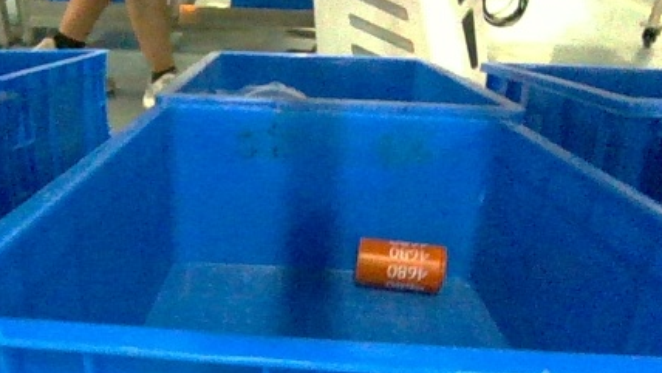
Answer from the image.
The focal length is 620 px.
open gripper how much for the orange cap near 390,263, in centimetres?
~4.2 centimetres.
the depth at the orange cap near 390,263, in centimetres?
~56.3 centimetres.
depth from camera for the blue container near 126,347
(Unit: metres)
~0.177 metres.
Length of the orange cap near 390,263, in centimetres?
~7.8 centimetres.
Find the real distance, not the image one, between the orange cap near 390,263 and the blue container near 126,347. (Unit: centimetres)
~41.8 centimetres.
